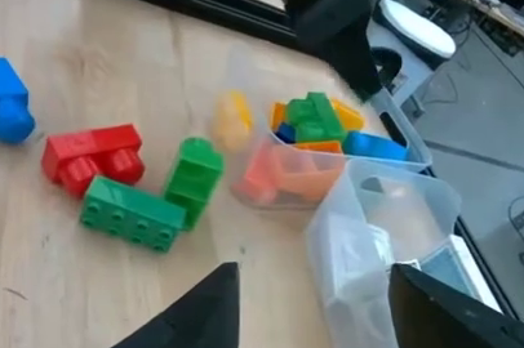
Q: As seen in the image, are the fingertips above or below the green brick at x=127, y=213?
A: below
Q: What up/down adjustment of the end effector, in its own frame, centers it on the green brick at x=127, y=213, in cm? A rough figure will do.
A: down 4 cm
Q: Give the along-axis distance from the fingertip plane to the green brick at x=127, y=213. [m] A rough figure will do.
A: 0.16 m
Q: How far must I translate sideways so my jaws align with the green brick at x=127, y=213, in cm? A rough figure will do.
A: left 11 cm
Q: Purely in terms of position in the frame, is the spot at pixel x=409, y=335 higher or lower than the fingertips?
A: lower
